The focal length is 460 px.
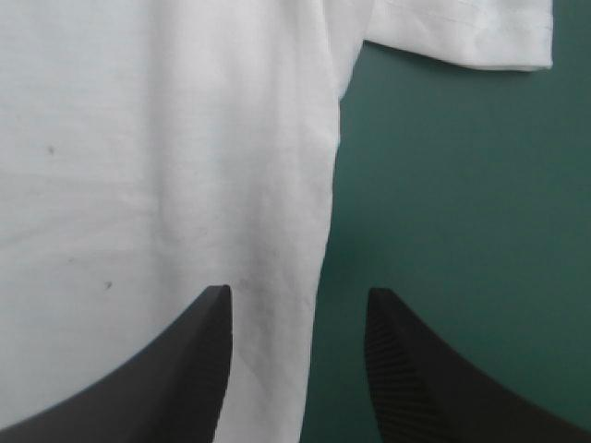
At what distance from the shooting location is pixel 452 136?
0.611 feet

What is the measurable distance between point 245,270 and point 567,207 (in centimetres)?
13.5

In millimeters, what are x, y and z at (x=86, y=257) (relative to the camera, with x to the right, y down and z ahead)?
(-81, 22, 178)

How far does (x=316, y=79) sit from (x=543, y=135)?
9.6cm

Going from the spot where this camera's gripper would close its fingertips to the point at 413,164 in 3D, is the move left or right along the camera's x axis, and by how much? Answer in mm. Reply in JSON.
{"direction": "right", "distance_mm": 47}

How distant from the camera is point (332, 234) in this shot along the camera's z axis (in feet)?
0.607

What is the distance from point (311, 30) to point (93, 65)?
84 millimetres

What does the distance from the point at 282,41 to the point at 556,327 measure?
0.163 m

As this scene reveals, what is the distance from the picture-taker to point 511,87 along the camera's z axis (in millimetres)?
186

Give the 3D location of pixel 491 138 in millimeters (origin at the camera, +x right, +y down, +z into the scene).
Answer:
(80, -25, 187)

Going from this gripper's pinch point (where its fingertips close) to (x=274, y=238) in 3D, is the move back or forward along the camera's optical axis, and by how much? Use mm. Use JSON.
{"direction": "forward", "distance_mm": 60}

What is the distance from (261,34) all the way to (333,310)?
11.3cm

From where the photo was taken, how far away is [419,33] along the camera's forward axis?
0.180 meters

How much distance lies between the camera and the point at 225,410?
0.186 metres

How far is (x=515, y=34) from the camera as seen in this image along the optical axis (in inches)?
7.21

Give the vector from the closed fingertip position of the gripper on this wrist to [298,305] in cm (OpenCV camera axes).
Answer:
(0.0, 1.0, 6.2)

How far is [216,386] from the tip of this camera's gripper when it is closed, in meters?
0.029

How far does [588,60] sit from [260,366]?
18.2 centimetres

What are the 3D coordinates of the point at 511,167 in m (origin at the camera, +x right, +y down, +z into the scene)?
(0.089, -0.013, 0.188)

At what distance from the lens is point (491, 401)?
0.071m

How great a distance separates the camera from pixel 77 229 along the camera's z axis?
178mm

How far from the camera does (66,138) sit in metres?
0.176
